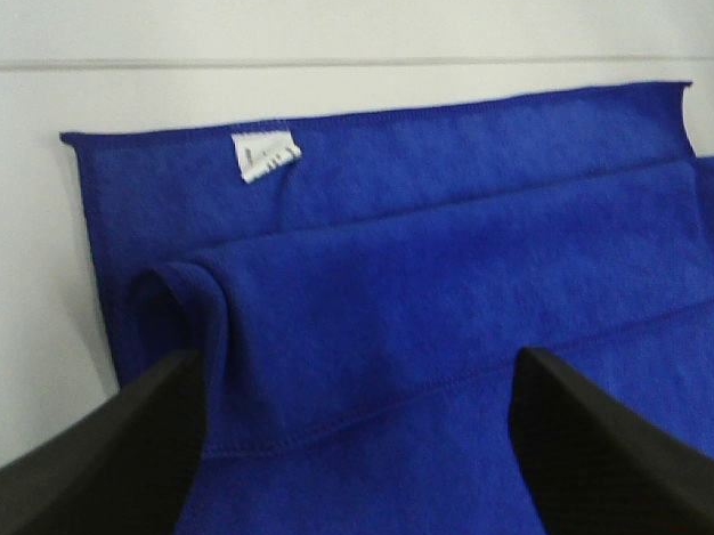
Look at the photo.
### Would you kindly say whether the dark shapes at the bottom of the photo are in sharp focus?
No, the dark shapes at the bottom are blurry and out of focus.

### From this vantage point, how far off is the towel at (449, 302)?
245 millimeters

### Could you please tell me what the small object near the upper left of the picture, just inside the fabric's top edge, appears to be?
It appears to be a small white tag or label attached to the fabric.

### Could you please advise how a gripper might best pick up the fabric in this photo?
Gently pinch a raised fold or edge.

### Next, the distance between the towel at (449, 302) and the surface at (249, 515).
114 millimeters

